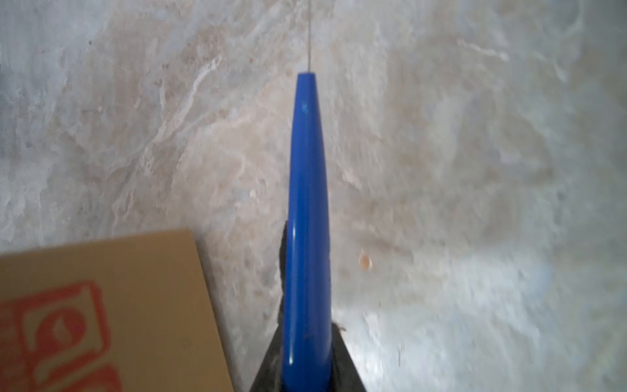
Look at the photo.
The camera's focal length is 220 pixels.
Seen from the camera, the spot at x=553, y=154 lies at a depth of 0.111 m.
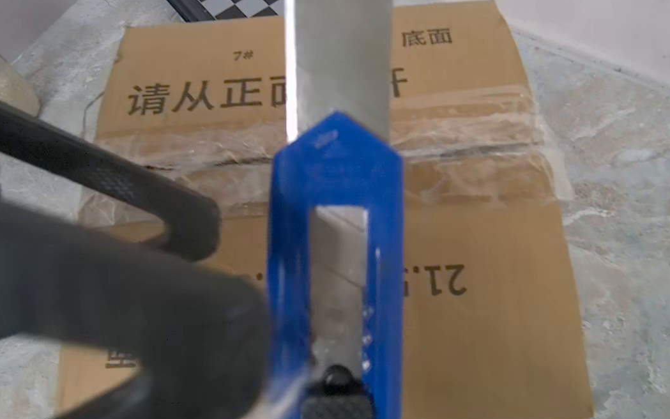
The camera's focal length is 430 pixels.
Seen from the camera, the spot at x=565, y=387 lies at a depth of 0.165 m.
